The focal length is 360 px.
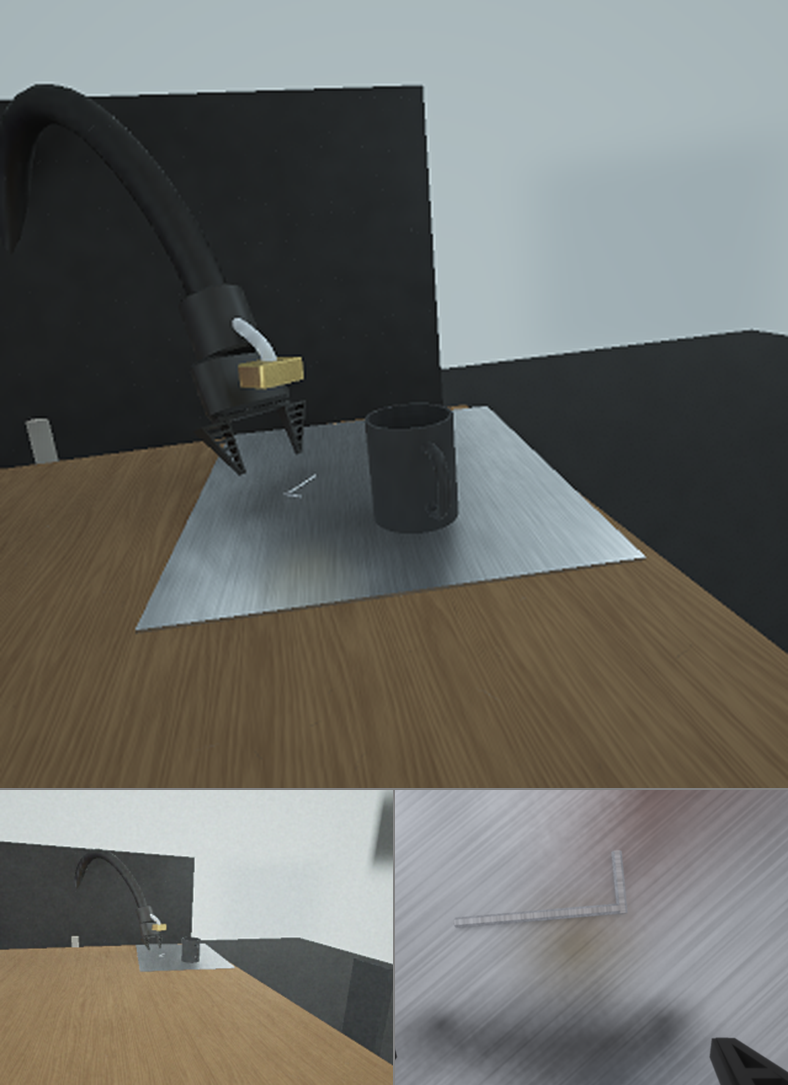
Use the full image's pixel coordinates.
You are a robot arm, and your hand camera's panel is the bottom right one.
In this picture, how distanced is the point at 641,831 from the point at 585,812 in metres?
0.019

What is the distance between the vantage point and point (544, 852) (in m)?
0.112

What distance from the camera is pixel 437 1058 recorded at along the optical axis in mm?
108

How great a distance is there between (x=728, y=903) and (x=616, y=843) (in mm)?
40

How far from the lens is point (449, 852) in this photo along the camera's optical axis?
11.0cm

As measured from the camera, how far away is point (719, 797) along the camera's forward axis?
0.114 m

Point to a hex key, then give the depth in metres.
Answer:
(558,913), 0.108 metres

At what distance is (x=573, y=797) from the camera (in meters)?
0.112

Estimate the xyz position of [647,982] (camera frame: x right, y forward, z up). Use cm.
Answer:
(1.8, 11.2, -1.4)

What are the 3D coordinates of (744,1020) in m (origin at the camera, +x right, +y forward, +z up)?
(0.048, 0.112, -0.026)

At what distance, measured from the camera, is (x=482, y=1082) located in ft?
0.357

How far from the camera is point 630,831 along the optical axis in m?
0.113

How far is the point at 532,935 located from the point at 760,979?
7.3cm

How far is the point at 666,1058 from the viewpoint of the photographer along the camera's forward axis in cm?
11.1
